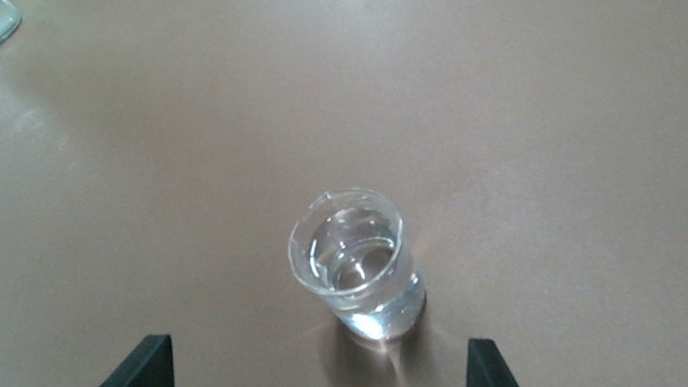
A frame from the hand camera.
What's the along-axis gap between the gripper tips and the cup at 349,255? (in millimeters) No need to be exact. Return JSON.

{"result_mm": 96}

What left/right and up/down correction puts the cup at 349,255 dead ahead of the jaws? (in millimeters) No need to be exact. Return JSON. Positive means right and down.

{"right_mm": 8, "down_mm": -2}

